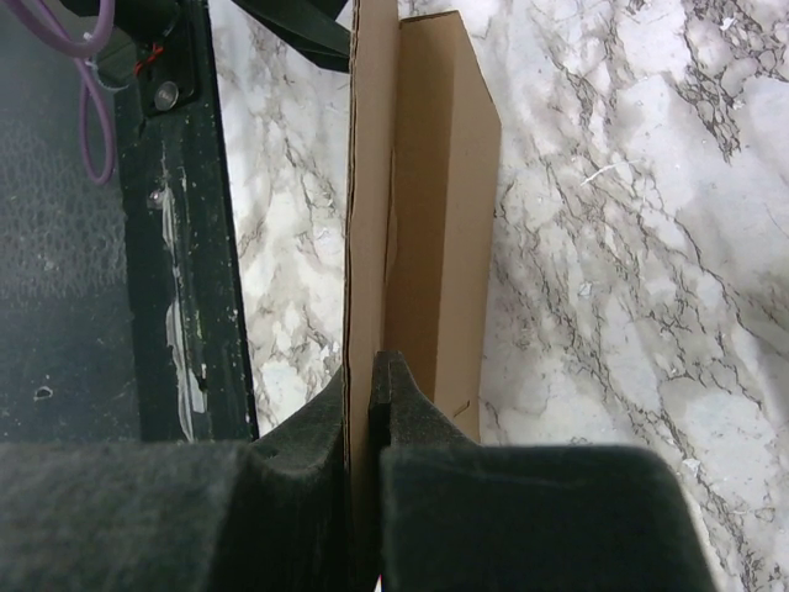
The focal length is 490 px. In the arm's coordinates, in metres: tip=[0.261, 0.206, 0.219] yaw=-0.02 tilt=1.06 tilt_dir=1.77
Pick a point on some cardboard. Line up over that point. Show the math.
Cardboard: at (423, 178)
Where the gripper would land: (483, 361)
Gap right in the picture ≈ 0.005 m (measured parallel to the ground, though from here the point appears left of the landing spot)
Gap up in the picture ≈ 0.071 m
Picture right, in the arm's axes = (cos(yaw), sin(yaw)) = (cos(-0.02), sin(-0.02)) = (1.000, -0.020)
Picture up, in the arm's axes = (-sin(yaw), cos(yaw)) = (0.020, 1.000)
Move = gap right · picture right + gap up · picture up = 0.005 · (1.000, -0.020) + 0.071 · (0.020, 1.000) = (0.006, 0.071) m
Target = tip + move = (0.261, 0.206) + (0.006, 0.071) = (0.267, 0.277) m
Distance to move = √(0.006² + 0.071²) = 0.071 m
Lined up before moving (within 0.02 m)? 0.071 ≥ 0.02, so no
